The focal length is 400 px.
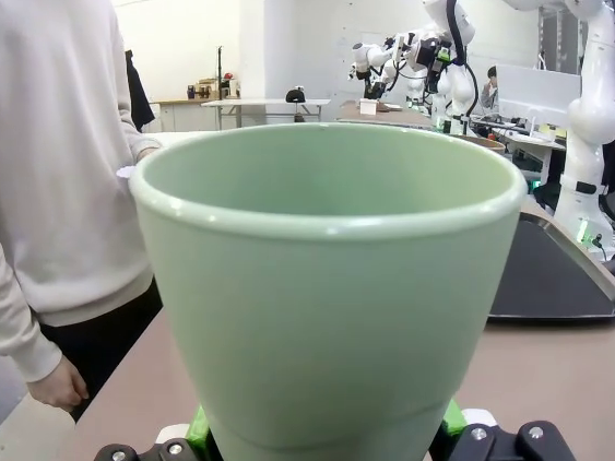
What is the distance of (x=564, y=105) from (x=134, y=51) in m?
5.069

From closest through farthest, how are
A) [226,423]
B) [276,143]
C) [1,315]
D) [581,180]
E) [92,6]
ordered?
[226,423] → [276,143] → [1,315] → [92,6] → [581,180]

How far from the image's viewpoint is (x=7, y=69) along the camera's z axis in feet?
1.149

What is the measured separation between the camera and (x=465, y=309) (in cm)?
6.3

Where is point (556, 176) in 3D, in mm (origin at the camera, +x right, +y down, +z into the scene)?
(1667, -376, 2260)

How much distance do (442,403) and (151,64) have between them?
559.9 centimetres

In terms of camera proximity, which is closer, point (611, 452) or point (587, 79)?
point (611, 452)

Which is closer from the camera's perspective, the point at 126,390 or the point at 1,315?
the point at 126,390

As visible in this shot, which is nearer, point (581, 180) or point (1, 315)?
point (1, 315)

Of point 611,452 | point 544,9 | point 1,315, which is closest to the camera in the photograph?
point 611,452

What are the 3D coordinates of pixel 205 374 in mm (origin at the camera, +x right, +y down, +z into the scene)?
(-20, 28, 72)

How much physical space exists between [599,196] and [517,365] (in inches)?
30.63

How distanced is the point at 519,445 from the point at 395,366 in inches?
2.34

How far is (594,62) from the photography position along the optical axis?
0.679 meters

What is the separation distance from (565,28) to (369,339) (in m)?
5.702

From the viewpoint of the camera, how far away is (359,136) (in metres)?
0.112

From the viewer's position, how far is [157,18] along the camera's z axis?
14.738 ft

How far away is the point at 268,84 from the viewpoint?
12.605 feet

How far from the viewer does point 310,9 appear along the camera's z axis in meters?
4.616

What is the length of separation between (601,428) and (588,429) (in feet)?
0.047

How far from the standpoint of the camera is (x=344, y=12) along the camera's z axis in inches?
181.71

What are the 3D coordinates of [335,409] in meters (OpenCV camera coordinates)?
(0.005, 0.032, 0.066)

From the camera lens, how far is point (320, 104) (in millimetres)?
3355
